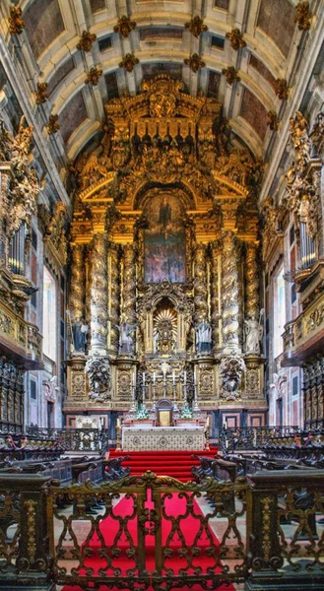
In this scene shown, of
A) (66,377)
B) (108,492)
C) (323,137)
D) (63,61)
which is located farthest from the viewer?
(66,377)

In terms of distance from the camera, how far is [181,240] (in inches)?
1088

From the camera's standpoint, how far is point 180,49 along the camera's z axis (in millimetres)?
24391

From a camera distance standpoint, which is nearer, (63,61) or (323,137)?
(323,137)

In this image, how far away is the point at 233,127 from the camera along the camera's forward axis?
26.8 meters

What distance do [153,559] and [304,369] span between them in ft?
41.3

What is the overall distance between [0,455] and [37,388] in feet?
34.6

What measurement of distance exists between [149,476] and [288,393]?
16484 mm

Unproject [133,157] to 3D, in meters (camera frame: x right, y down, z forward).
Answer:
(-1.12, -5.44, 27.17)

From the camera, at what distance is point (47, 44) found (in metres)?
20.2

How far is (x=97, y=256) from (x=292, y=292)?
8.22 meters

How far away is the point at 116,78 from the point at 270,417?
1349 cm

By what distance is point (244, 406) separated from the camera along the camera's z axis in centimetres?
2473

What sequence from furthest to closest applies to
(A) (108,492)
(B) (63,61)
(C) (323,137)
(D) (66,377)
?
(D) (66,377), (B) (63,61), (C) (323,137), (A) (108,492)

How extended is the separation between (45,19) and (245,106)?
8453mm

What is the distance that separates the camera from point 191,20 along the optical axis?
2241 centimetres

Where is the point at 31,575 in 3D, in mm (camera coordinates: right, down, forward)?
(-941, 2012, 4965)

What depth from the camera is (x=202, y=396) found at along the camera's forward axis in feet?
83.5

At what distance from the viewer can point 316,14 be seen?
53.4 feet

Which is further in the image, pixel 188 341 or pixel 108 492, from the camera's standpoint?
pixel 188 341

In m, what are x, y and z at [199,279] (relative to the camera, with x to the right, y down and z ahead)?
(1.43, -0.62, 26.45)

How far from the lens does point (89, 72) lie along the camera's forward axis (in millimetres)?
23516

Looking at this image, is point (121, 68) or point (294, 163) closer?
point (294, 163)
